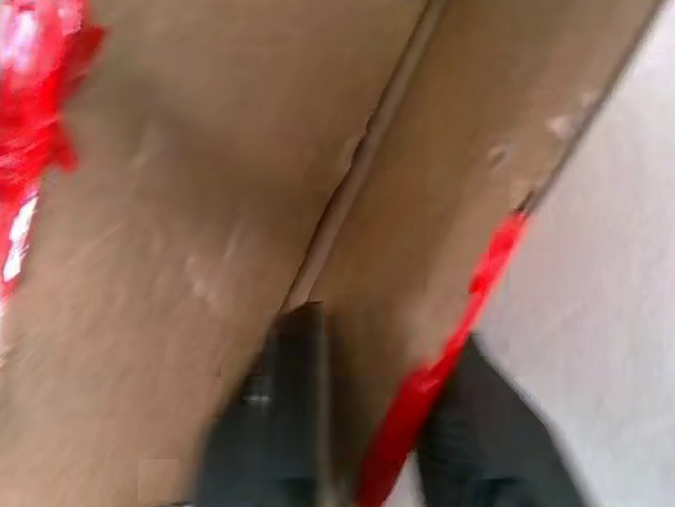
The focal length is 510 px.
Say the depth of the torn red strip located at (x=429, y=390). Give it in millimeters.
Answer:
63 mm
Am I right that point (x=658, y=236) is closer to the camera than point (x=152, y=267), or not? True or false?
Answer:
false
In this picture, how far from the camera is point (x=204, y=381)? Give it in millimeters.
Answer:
93 mm
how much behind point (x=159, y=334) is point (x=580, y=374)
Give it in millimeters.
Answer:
21 mm
